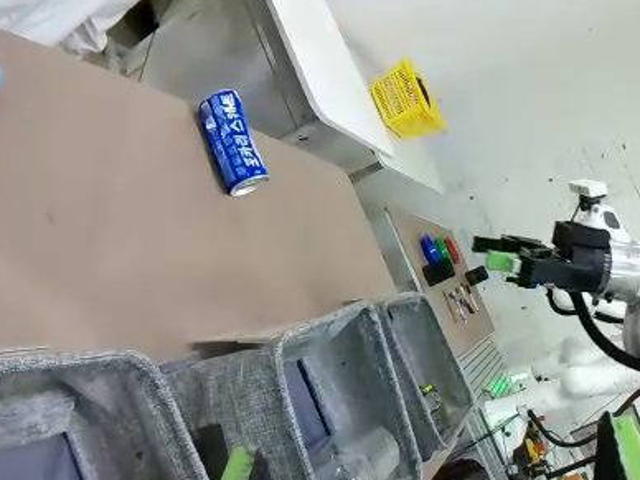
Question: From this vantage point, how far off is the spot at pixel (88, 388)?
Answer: 36.4 centimetres

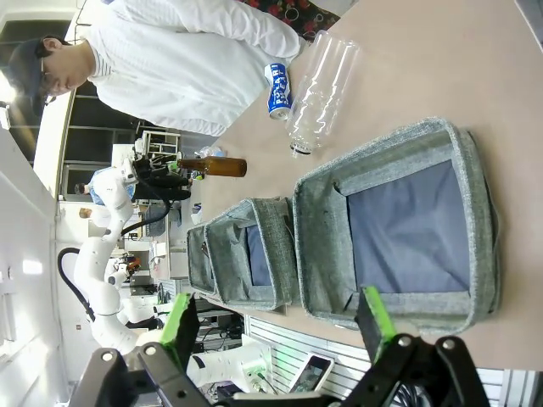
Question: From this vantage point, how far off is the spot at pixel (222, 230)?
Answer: 81.0 centimetres

